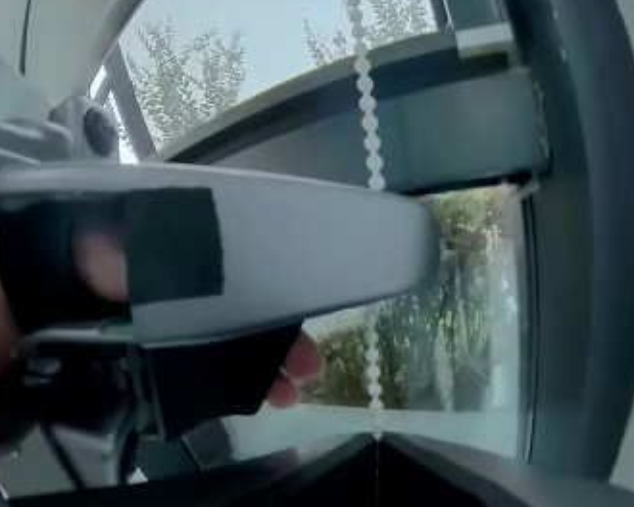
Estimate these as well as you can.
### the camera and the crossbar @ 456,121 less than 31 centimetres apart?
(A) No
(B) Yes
B

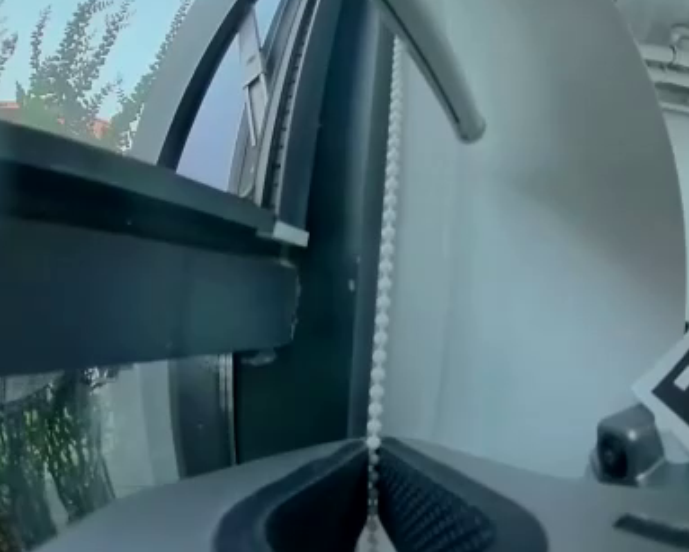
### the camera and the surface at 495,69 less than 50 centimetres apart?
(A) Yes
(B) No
A

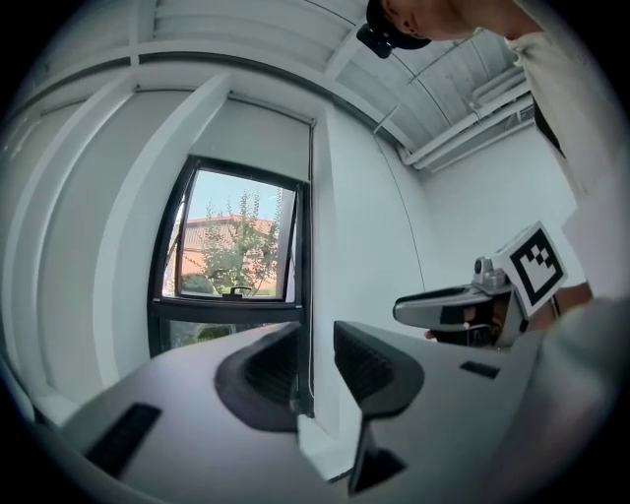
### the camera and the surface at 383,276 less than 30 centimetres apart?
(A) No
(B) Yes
A

